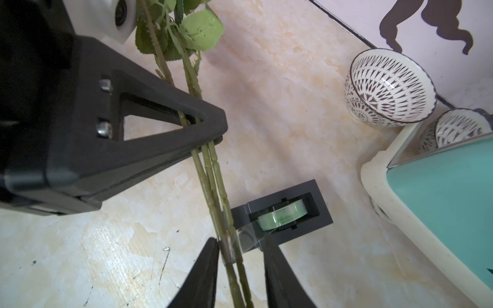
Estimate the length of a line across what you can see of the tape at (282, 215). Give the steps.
True size ≈ 4.8 cm
Edges: (259, 225), (305, 206)
Apparent size = √((305 − 259)² + (225 − 206)²) = 50 px
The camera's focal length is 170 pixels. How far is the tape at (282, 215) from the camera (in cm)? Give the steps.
Depth = focal length × true size / apparent size = 170 × 4.8 / 50 = 16.3 cm
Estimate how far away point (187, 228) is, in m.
0.21
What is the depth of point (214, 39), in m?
0.14
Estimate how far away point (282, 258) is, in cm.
7.6
